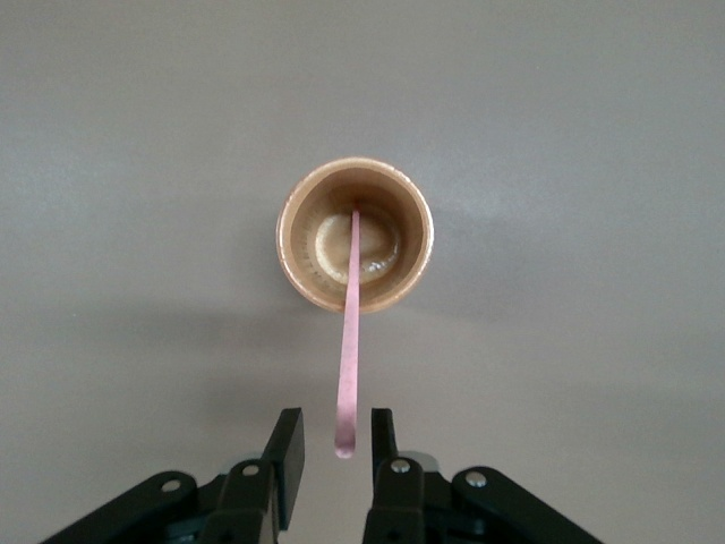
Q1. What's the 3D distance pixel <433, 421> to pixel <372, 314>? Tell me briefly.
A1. 10.0 centimeters

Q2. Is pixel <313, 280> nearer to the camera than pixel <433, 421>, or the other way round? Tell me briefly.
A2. Pretty sure it's pixel <313, 280>.

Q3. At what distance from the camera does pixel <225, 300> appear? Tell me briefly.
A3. Depth: 35.1 centimeters.

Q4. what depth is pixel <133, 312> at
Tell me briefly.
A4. Maybe 35.1 centimeters.

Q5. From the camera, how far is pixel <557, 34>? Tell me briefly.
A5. Somewhere near 34.4 centimeters.

